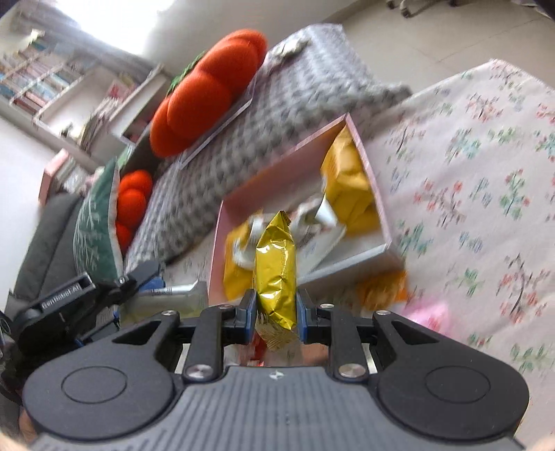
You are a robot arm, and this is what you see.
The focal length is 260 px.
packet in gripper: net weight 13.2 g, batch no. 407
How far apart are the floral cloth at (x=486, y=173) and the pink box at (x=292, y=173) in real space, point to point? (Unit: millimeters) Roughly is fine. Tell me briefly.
approx 260 millimetres
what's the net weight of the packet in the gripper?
The packet's net weight is 13.2 g.
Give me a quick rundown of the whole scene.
A black gripper holds a shiny yellow packet in front of an open pink box that has more packets in it. The box sits on a white cloth with a floral print, and another robot arm reaches in from the left. Behind it are a grey sofa with orange and green cushions and a bookshelf.
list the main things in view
A black gripper, shiny yellow packets, an open pink box, a floral cloth, a second robot arm, a grey sofa, orange and green cushions, and a bookshelf.
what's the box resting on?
It's resting on a white cloth with a small floral print.
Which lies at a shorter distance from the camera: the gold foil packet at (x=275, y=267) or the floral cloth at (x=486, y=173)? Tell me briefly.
That would be the gold foil packet.
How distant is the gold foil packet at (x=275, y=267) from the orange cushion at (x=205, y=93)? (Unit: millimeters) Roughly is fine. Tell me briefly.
Around 412 millimetres, point to point.
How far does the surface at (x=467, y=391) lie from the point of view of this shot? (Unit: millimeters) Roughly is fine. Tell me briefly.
Maybe 40 millimetres.
